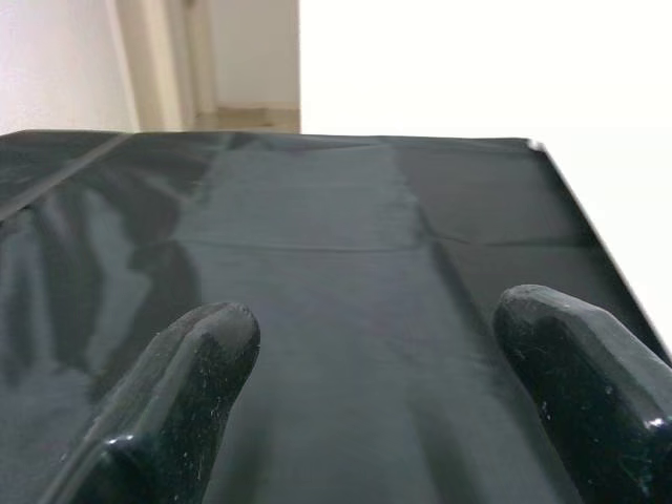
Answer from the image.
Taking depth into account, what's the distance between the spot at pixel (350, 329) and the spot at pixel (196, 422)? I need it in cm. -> roughly 15.2 cm
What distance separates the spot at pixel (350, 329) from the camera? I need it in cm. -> roughly 21.9 cm
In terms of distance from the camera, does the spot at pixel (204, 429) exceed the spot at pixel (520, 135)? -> no
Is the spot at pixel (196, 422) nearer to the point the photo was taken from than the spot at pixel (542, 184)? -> yes
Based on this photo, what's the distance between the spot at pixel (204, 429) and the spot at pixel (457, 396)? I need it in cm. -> roughly 13.7 cm
